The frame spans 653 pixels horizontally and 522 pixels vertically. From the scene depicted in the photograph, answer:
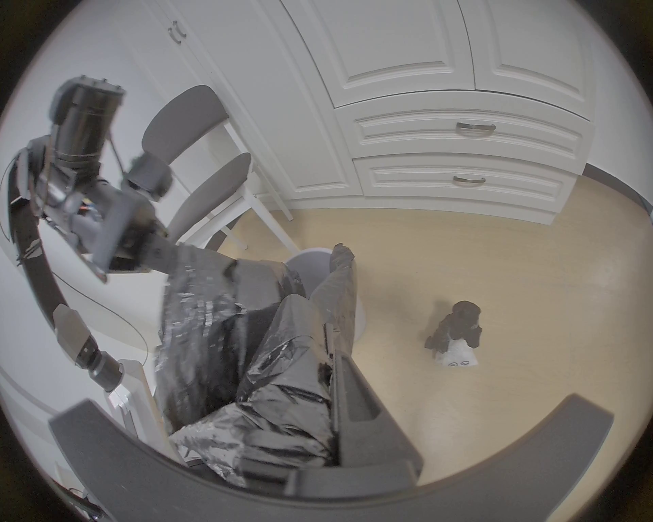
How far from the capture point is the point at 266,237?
971mm

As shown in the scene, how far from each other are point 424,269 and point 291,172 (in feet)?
2.240

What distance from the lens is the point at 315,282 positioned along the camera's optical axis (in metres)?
0.516

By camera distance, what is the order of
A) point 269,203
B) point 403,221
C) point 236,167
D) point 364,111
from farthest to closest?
point 269,203 → point 403,221 → point 236,167 → point 364,111

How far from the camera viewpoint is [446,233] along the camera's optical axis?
0.568 metres

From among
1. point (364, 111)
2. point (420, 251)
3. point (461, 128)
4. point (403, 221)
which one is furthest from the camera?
point (403, 221)

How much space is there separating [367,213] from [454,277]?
453 mm

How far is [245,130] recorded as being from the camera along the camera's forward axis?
23.64 inches

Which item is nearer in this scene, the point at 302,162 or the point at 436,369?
the point at 436,369

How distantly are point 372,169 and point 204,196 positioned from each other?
57.7 centimetres

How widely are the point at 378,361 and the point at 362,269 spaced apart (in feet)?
1.020

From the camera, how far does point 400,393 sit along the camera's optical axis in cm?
37.5

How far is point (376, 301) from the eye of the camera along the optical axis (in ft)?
1.784

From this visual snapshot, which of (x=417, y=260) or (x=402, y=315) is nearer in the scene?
(x=402, y=315)

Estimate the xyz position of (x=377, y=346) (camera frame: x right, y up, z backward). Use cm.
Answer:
(14.7, -24.3, -46.9)

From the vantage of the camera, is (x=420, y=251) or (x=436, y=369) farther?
(x=420, y=251)

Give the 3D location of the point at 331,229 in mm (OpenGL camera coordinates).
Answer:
(23, 148, -804)

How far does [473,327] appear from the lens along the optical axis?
0.274 meters

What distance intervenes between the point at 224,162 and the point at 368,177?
78.7cm

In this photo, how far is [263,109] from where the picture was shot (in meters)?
0.496

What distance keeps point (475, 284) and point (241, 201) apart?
73.2cm

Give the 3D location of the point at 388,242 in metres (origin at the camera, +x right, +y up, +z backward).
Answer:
(0.235, 0.072, -0.647)

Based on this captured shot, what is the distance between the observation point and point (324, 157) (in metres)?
0.619
